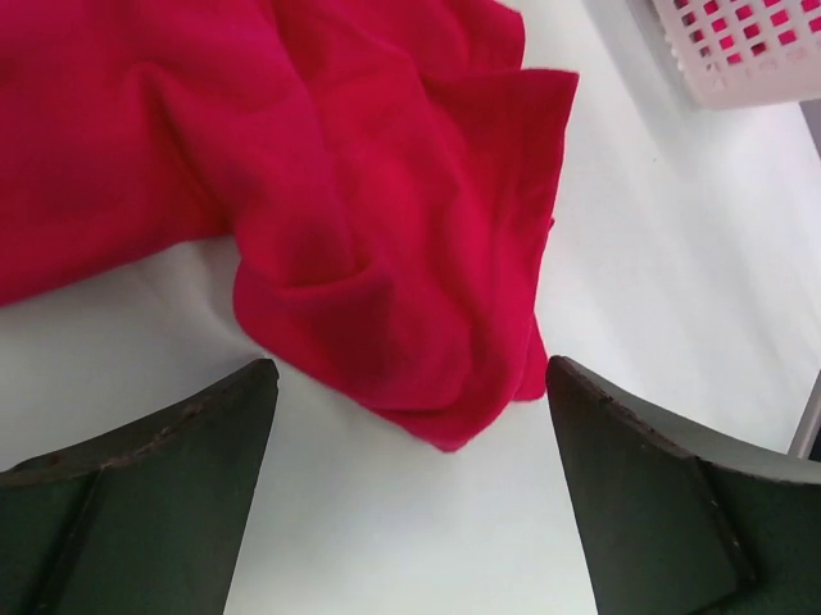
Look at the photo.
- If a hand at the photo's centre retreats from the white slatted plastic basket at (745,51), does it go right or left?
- Left
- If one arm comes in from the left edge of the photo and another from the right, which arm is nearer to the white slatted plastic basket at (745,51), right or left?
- Right
